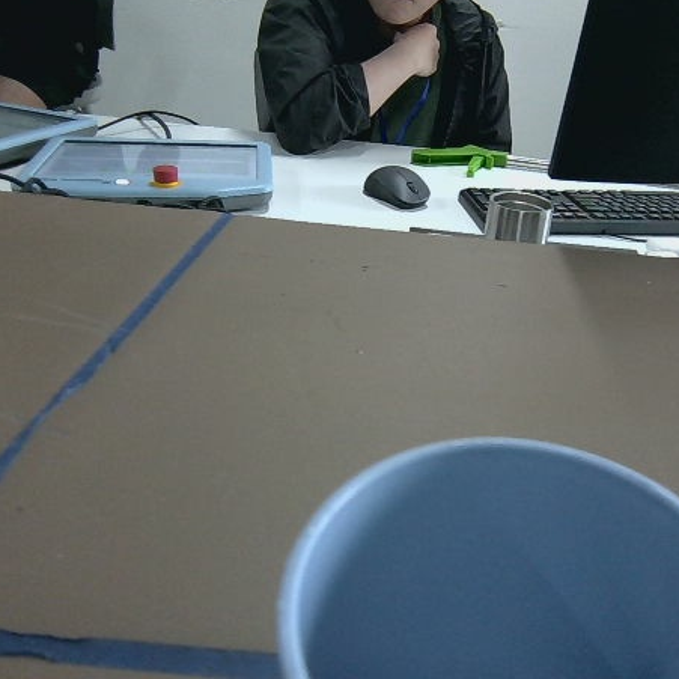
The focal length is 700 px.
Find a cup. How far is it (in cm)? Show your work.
Pixel: (518, 216)
Edges: (487, 213), (550, 219)
Size in the image = √((550 − 487)² + (219 − 213)²) = 63 px
Real size ≈ 5.5 cm
Distance from the camera = focal length × real size ÷ size in the image = 700 × 5.5 ÷ 63 = 61.1 cm
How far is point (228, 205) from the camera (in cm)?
84.7
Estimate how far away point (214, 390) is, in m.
0.356
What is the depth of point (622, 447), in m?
0.347
